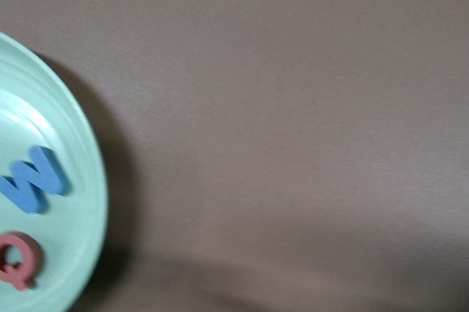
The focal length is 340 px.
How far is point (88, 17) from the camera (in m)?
0.206
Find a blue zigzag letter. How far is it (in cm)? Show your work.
Location: (40, 177)
Edges: (11, 200), (57, 162)
Apparent size = √((57 - 11)² + (200 - 162)²) = 60 px
True size ≈ 3.7 cm
Depth = focal length × true size / apparent size = 340 × 3.7 / 60 = 21.0 cm
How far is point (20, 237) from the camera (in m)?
0.211
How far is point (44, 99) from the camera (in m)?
0.206
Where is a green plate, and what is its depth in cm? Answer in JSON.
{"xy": [25, 108], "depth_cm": 20.8}
